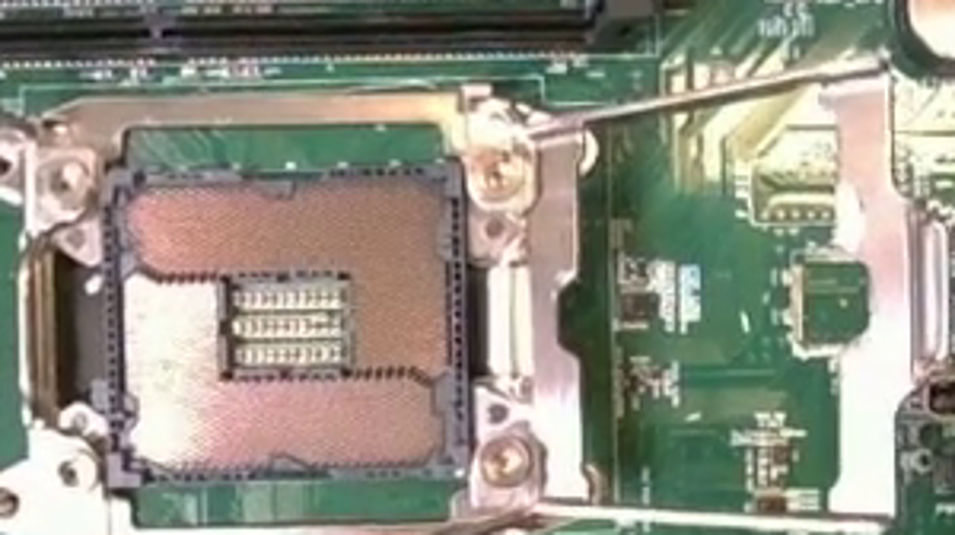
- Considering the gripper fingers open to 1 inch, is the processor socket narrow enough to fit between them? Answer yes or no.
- no
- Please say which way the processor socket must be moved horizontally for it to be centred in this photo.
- right
